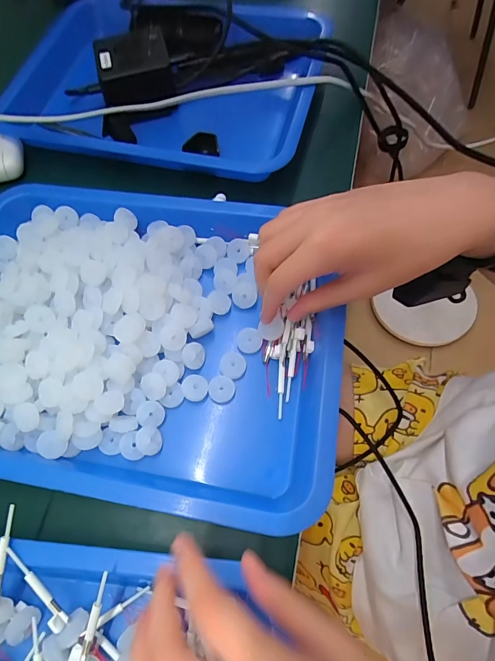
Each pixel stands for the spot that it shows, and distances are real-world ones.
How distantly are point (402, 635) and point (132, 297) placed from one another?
0.404 meters

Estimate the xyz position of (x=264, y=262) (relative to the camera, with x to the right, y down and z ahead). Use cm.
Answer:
(1.0, -4.4, 26.1)

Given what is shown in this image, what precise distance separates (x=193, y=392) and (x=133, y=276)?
0.345ft

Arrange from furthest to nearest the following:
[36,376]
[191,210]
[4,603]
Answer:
[191,210] → [36,376] → [4,603]

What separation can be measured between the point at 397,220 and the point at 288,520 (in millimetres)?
186

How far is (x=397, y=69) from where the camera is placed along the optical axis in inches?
51.87

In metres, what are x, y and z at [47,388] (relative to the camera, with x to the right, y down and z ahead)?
(-0.148, 0.044, 0.249)

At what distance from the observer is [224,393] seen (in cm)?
27.9

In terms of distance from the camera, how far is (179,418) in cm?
27.2

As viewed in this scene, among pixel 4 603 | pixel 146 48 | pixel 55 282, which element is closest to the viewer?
pixel 4 603

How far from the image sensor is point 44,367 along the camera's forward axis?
0.256 metres

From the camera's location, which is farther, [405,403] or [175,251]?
[405,403]

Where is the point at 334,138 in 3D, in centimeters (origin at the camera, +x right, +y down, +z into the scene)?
(10.2, -23.1, 49.4)

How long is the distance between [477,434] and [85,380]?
1.216 feet

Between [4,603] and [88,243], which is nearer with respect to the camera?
[4,603]

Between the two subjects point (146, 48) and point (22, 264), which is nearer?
point (22, 264)

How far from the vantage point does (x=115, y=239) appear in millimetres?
317

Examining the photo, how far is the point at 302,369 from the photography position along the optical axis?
11.16 inches

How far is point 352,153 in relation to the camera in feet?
1.747

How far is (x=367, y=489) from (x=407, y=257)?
0.947 ft

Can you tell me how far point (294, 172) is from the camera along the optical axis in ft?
1.771

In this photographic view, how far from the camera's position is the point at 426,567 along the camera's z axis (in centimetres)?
34.4
